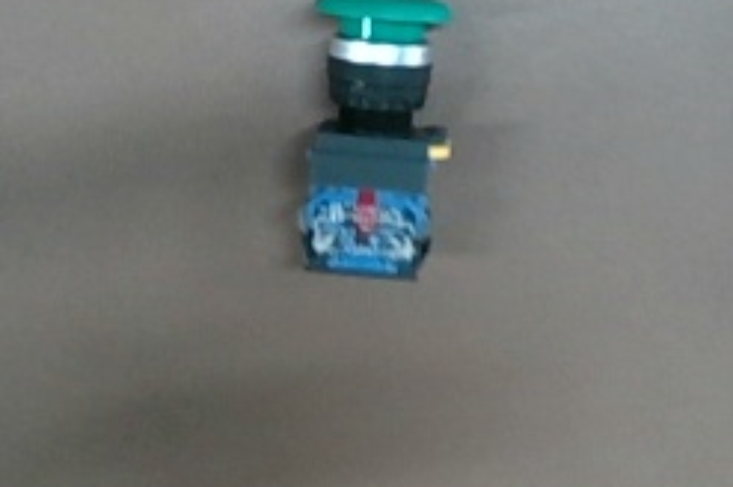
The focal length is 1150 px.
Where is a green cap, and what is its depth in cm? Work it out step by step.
Pixel: (366, 16)
Opposite edges: (330, 17), (449, 17)
Size in pixels = 449 - 330 = 119 px
True size ≈ 3.2 cm
Distance = focal length × true size / size in pixels = 1150 × 3.2 / 119 = 30.9 cm
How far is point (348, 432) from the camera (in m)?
0.350
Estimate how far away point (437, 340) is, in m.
0.347
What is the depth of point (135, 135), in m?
0.342
